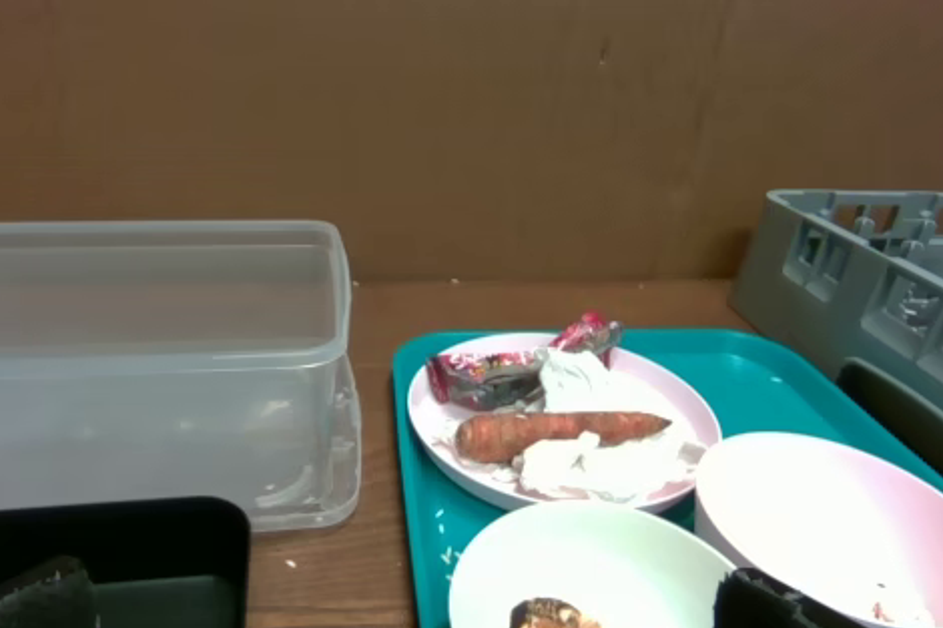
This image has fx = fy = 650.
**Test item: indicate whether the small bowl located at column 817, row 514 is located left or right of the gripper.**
right

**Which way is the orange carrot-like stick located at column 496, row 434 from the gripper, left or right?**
right

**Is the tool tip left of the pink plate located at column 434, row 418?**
yes

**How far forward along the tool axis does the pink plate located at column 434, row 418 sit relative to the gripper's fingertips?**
27.9 centimetres

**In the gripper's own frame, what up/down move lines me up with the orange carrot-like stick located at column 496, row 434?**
down: 12.1 centimetres

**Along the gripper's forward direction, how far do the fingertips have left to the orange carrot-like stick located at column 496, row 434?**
23.5 centimetres

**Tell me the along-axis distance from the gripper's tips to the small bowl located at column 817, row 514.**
18.5 centimetres

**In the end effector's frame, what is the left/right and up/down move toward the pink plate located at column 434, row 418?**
right: 1.7 centimetres, then down: 13.6 centimetres

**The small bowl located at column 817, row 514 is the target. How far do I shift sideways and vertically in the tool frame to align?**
right: 20.4 centimetres, then down: 13.6 centimetres

